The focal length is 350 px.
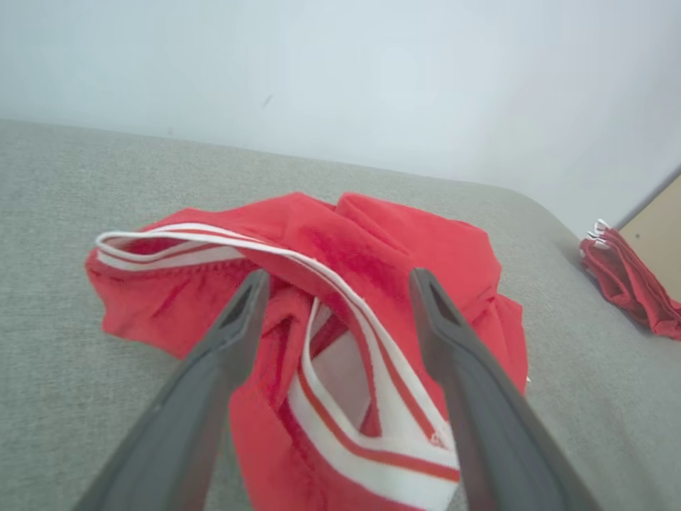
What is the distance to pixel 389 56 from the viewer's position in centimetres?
51.5

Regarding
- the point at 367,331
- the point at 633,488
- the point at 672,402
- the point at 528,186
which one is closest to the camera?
the point at 367,331

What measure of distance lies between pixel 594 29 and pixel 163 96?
726 millimetres

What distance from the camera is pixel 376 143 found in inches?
23.96

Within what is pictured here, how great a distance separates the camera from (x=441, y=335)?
0.080 metres

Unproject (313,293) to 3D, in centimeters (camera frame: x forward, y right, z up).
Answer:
(14.0, -1.1, -1.6)

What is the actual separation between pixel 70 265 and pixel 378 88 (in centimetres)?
49.1

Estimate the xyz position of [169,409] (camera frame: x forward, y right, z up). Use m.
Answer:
(0.062, -0.032, -0.029)

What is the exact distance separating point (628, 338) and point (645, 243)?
794mm

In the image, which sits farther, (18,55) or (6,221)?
(18,55)

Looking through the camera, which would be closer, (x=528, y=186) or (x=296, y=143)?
(x=296, y=143)

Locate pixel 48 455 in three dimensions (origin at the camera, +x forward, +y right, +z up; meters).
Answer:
(0.128, -0.119, -0.081)

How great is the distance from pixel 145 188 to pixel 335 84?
351mm

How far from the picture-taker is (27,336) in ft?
0.507

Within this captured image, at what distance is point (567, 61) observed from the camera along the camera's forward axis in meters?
0.631

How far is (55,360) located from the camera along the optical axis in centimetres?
15.2

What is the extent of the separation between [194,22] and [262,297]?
1.454ft

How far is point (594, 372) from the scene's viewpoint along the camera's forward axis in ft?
1.056

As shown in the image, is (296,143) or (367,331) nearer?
(367,331)

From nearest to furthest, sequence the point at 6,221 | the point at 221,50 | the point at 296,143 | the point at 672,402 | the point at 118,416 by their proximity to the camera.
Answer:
1. the point at 118,416
2. the point at 6,221
3. the point at 672,402
4. the point at 221,50
5. the point at 296,143

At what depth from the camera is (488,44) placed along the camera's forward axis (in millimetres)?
557

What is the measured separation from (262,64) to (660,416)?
60.8 centimetres

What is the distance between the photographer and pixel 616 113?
766 mm
